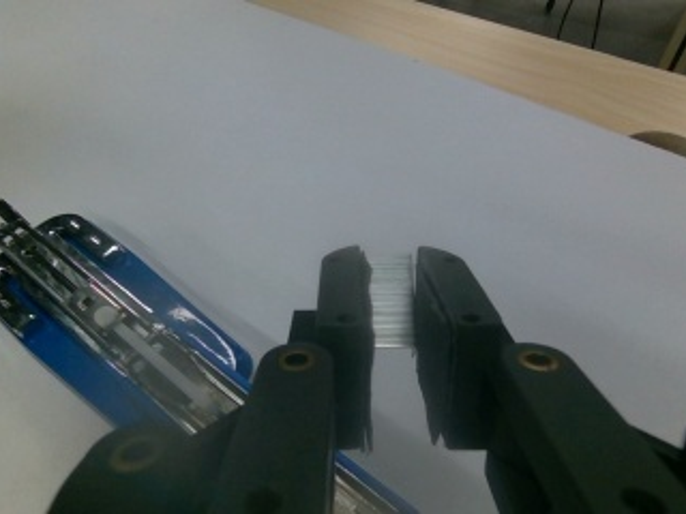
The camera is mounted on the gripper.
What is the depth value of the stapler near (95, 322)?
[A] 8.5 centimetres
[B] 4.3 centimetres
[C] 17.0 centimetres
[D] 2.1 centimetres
[C] 17.0 centimetres
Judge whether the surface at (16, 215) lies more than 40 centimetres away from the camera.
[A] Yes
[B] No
[B] No
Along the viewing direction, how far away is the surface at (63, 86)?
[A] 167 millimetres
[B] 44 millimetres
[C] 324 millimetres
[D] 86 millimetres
[C] 324 millimetres
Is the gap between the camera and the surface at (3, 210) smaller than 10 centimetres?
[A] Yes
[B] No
[B] No
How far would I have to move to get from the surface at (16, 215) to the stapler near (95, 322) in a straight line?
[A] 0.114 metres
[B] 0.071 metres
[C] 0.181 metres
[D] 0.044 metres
[B] 0.071 metres
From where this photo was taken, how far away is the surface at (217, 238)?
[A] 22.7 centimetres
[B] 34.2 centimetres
[A] 22.7 centimetres
